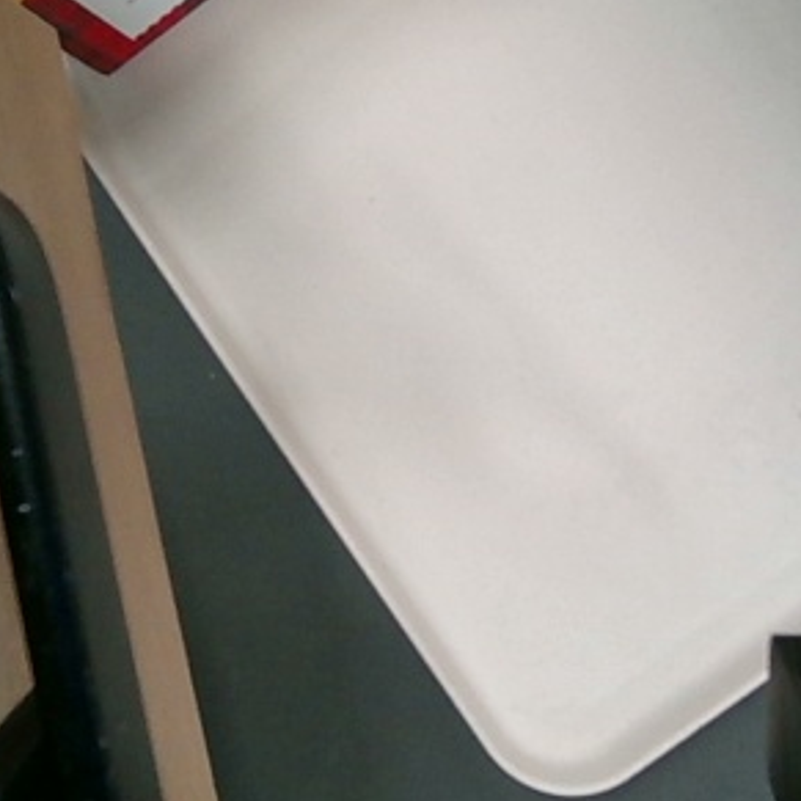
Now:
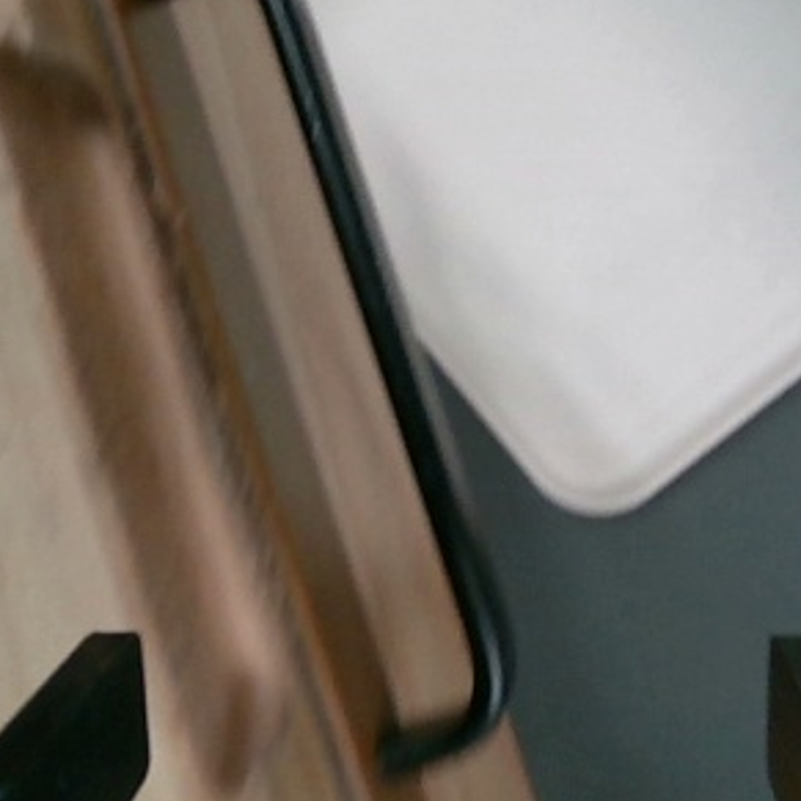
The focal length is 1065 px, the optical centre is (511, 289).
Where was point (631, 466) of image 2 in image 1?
[608, 736]
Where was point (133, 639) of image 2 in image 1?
on the gripper
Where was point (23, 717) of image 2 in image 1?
on the gripper
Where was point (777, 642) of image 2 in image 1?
on the gripper
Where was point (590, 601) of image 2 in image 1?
out of view
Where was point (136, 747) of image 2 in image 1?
on the gripper
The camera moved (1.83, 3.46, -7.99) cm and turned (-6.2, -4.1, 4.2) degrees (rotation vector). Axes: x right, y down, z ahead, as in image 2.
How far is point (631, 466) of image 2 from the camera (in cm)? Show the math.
Match in image 1: (608, 736)
Lens distortion: small
With the camera's turn undone = (608, 736) rotated by (6.2, 4.1, -4.2) degrees = (708, 599)
Parallax in y = 599 − 466 = 133 px
Pixels from centre = 599 − 289 = 310 px
Depth = (focal length × move down − pixels from centre × move ahead) / parallax = (1065 × 3.46 − 310 × (-7.99)) / 133 = (3684.9 − (-2476.9)) / 133 = 6161.8 / 133 = 46.3 cm
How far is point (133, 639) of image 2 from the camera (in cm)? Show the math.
Match in image 1: it moves with the camera, so can't triangulate
Depth by eye ≈ 13.7 cm
